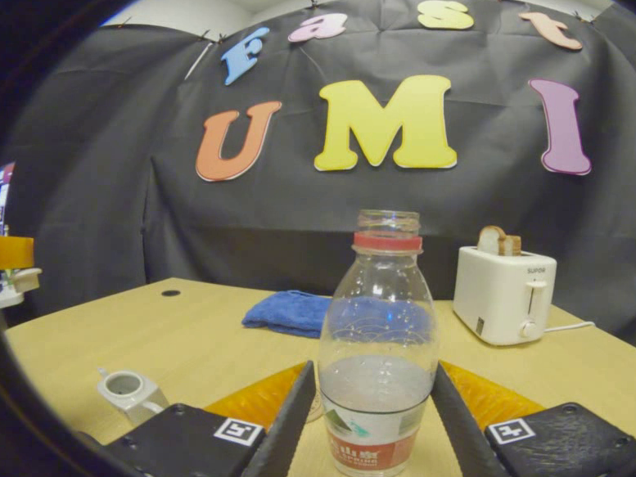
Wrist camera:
farther from camera: the spot at pixel x=406, y=292 than the wooden table near x=209, y=342?
a. Yes
b. No
Answer:
b
depth check: the spot at pixel x=546, y=167 vs the spot at pixel x=337, y=347, which is farther
a. the spot at pixel x=337, y=347
b. the spot at pixel x=546, y=167
Answer:
b
Taking the spot at pixel x=498, y=326 as the closer one, how much farther is the spot at pixel x=422, y=191?
a. 12.8 centimeters
b. 26.1 centimeters
c. 109.3 centimeters
d. 53.4 centimeters
Answer:
b
Estimate, in the real 3D scene, the distance from the wooden table near x=209, y=342 to the spot at pixel x=406, y=292.
a. 18.9 centimeters
b. 83.0 centimeters
c. 39.6 centimeters
Answer:
c
Determine whether the spot at pixel x=425, y=224 is positioned at a distance of less than 83 centimeters from the camera.
a. No
b. Yes
Answer:
b
